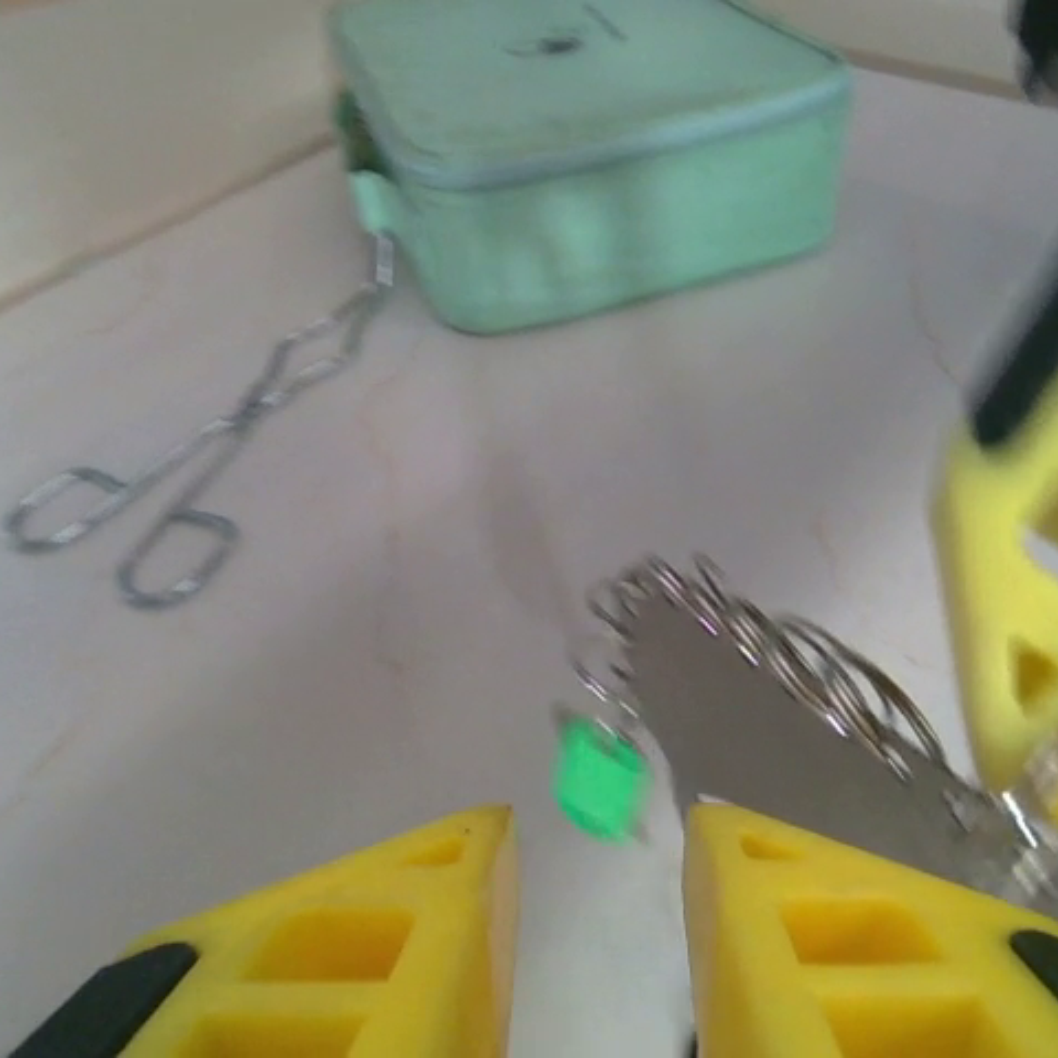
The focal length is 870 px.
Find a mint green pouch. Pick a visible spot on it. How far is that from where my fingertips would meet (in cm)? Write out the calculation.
Where the fingertips would meet: pixel (599, 850), depth ≈ 9.4 cm
Mint green pouch: pixel (563, 159), depth ≈ 37.0 cm
Ahead = object depth − fingertip depth = 37.0 − 9.4 = 27.6 cm
Right of the fingertips ≈ -1.1 cm
Down from the fingertips ≈ -19.2 cm
Straight-line distance = √(ahead² + right² + down²) = √(27.6² + (-1.1)² + (-19.2)²) = 33.6 cm
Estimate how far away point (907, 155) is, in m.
0.528
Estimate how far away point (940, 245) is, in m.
0.458
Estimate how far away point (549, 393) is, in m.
0.397
